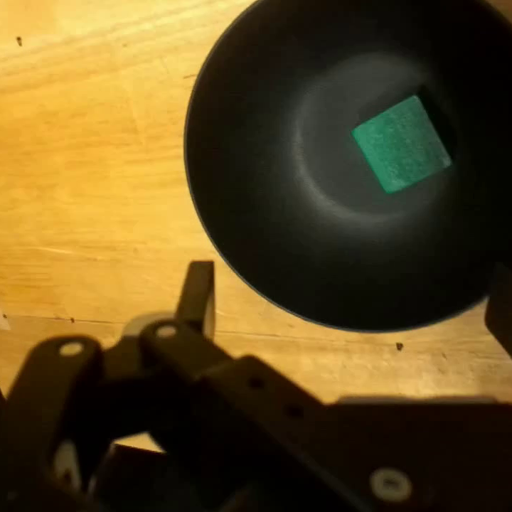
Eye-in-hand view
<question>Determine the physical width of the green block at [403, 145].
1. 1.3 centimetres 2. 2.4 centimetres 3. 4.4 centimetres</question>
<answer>3</answer>
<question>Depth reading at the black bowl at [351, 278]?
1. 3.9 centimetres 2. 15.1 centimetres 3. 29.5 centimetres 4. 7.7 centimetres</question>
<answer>3</answer>
